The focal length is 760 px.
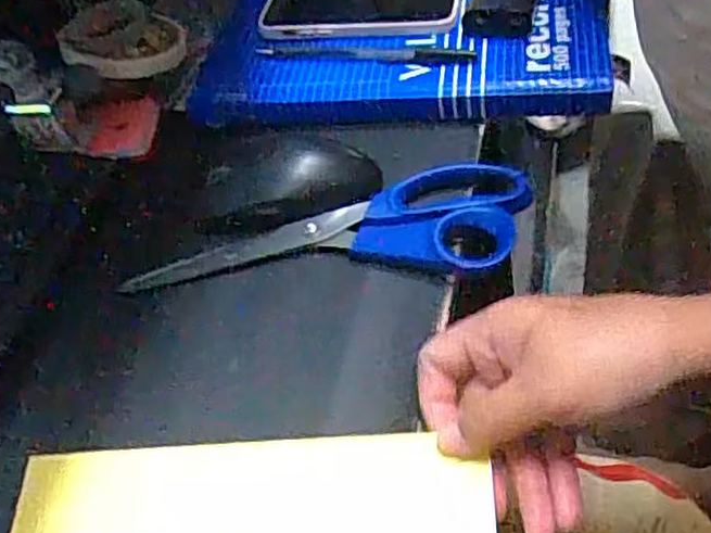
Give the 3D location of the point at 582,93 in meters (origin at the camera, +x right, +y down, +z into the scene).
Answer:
(0.146, -0.111, 0.469)

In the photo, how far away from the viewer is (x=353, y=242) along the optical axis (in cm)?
43.5

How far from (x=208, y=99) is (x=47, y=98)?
0.337 feet

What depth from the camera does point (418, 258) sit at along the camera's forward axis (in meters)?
0.408

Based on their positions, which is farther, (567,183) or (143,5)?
(143,5)

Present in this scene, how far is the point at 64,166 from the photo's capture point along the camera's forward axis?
523 millimetres

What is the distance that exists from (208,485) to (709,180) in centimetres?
33.5

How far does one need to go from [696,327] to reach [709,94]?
170 millimetres

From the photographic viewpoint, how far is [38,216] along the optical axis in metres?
0.491

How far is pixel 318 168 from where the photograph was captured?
0.464 metres

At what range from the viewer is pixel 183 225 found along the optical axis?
0.468 meters

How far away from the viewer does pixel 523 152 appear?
49.0cm

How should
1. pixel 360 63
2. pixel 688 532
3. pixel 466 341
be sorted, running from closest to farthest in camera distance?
pixel 466 341 → pixel 688 532 → pixel 360 63

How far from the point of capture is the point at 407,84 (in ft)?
1.636

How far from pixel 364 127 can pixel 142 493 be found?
266 mm

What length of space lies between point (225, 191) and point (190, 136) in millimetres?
73

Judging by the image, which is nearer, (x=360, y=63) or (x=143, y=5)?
(x=360, y=63)

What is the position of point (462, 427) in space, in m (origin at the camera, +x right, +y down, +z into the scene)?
(0.047, 0.068, 0.326)

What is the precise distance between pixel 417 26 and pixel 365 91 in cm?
6.7

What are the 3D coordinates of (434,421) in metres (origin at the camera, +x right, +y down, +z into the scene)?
(0.037, 0.070, 0.347)

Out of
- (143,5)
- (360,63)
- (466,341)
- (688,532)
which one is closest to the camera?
(466,341)

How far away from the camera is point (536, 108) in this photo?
1.566 ft

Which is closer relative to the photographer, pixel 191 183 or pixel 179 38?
pixel 191 183
